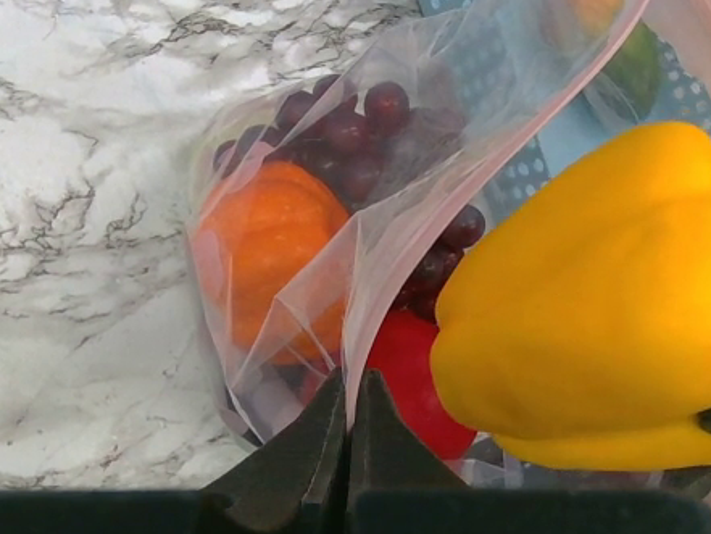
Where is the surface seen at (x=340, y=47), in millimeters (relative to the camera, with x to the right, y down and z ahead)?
(-9, -141, 416)

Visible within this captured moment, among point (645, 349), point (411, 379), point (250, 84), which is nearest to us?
point (645, 349)

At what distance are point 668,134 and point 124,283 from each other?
30.7cm

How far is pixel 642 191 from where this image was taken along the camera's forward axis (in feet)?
0.407

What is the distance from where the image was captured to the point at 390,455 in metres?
0.090

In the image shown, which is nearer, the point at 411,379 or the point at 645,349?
the point at 645,349

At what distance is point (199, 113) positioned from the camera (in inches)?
14.99

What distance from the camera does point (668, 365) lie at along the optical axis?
0.363 feet

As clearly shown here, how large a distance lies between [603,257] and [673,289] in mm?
15

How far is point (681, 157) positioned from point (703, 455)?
0.065 m

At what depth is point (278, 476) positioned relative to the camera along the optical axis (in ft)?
0.269

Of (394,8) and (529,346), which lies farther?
(394,8)

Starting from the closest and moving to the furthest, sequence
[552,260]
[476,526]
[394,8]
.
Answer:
1. [476,526]
2. [552,260]
3. [394,8]

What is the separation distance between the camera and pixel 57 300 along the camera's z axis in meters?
0.350

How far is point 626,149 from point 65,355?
316 mm

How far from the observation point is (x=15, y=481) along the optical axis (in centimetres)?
34.0

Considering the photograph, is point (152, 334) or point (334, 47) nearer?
point (152, 334)

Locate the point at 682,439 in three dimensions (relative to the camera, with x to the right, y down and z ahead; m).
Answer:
(0.069, 0.037, 0.128)

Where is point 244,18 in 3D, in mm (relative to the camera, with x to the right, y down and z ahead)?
(-67, -150, 392)

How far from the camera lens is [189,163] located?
1.234 ft

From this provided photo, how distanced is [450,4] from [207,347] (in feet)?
0.853

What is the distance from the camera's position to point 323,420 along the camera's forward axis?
106mm

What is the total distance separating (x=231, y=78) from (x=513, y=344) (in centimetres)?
30.5
